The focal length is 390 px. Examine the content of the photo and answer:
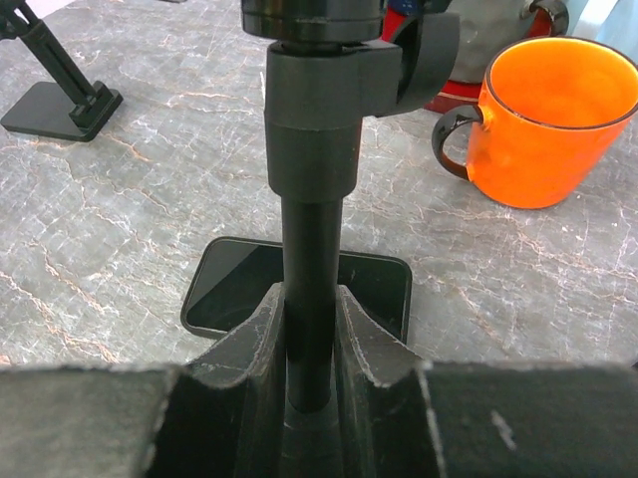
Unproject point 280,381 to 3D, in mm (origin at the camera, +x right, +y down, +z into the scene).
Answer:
(-10, 38, 103)

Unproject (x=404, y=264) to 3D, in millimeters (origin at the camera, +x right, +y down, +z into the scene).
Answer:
(59, 17, 265)

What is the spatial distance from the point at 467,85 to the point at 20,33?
1.263ft

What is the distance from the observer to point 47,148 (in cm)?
38.4

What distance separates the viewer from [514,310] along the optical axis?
252 millimetres

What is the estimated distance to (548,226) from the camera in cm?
27.9

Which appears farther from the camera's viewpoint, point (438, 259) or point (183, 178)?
point (183, 178)

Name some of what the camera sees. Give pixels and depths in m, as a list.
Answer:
- phone (234,284): 0.273 m

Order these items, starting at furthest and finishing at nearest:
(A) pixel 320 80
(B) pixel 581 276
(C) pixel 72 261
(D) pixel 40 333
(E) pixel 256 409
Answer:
(C) pixel 72 261 > (D) pixel 40 333 > (B) pixel 581 276 > (A) pixel 320 80 > (E) pixel 256 409

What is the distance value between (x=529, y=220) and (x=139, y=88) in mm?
403

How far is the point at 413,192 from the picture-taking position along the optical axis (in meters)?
0.31

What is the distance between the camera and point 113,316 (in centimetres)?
28.1

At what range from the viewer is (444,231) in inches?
11.31

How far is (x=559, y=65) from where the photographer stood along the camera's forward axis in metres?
0.27

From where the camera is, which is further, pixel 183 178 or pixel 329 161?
pixel 183 178

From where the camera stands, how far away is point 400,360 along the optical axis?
78mm

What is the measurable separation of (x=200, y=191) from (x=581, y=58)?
0.30 meters

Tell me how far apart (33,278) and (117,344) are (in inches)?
4.02
